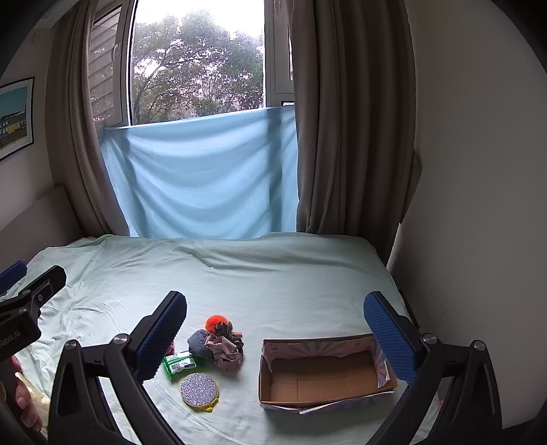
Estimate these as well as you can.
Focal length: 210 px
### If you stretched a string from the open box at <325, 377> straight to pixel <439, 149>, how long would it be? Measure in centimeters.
Around 90 centimeters.

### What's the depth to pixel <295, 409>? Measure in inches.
That's 13 inches.

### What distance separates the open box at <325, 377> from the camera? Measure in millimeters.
Maybe 456 millimeters.

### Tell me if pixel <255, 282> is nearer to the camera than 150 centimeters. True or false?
True.

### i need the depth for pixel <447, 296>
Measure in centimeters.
About 56 centimeters.

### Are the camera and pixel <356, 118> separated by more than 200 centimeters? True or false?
False.

